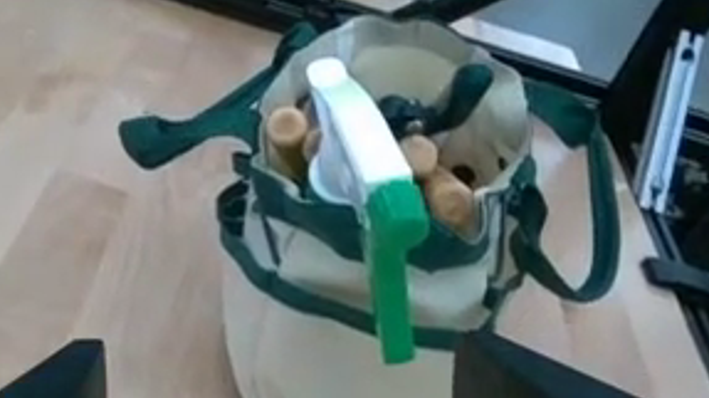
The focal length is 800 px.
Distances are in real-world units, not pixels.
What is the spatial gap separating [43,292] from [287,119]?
0.177 m

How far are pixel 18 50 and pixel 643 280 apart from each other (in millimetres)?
479

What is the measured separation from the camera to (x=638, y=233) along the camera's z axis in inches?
25.90

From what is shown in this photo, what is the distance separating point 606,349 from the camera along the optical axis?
0.526 m

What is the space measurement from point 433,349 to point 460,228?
0.046m

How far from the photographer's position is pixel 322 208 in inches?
11.18

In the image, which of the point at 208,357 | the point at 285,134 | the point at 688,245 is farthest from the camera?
the point at 688,245

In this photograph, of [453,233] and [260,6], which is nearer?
[453,233]

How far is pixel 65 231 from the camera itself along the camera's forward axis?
0.436 metres

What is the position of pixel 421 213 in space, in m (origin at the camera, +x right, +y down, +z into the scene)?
(0.017, 0.004, 0.226)

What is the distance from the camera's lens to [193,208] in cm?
49.1

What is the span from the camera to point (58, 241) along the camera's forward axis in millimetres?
428

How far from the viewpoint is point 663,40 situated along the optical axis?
0.741 m

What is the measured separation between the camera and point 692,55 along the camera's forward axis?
731mm

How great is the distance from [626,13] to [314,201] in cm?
392.4

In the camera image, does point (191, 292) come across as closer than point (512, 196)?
No

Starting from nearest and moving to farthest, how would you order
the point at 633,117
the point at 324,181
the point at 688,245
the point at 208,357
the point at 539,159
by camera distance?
the point at 324,181
the point at 208,357
the point at 539,159
the point at 633,117
the point at 688,245

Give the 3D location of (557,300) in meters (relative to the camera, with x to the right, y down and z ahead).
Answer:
(0.126, 0.066, 0.547)

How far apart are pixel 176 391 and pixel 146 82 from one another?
0.942 ft

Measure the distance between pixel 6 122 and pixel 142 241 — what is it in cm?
13.4

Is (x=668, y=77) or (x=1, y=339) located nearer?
(x=1, y=339)

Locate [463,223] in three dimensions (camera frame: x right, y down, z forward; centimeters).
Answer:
(3.8, 0.9, 30.6)

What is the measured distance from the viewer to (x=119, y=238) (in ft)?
1.466
